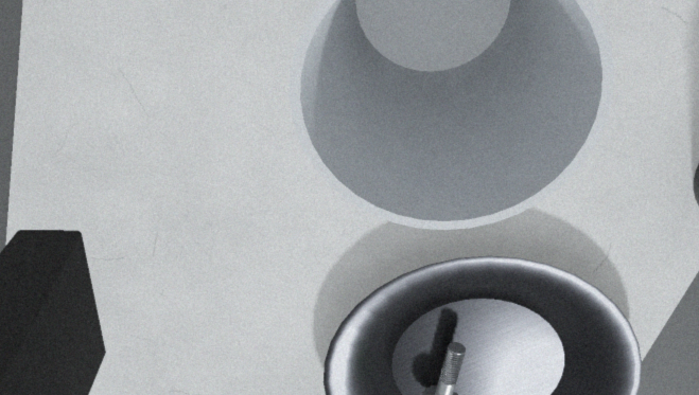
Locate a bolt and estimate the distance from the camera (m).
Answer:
(443, 393), 0.370 m

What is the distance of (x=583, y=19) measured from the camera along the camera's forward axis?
21.2 cm

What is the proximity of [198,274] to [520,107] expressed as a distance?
16.8cm

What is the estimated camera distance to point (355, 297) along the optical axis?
365 mm

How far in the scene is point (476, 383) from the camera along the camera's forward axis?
385 millimetres

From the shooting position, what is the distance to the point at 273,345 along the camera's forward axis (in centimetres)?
38.2

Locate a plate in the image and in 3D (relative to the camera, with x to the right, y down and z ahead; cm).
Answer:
[511, 361], at (7.4, 7.5, 37.7)

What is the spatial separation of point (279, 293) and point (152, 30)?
130 mm

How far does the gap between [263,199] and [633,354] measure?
0.566 ft

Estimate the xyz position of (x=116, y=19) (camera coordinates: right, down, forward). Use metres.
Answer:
(-0.086, -0.066, 0.300)

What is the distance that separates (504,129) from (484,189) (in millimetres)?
25

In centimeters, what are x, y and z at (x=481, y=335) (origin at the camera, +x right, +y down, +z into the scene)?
(5.9, 6.2, 36.9)

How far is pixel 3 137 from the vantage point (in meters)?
0.329

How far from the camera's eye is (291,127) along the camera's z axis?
0.321 meters

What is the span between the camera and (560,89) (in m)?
0.244

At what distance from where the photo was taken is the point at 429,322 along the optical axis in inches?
14.42
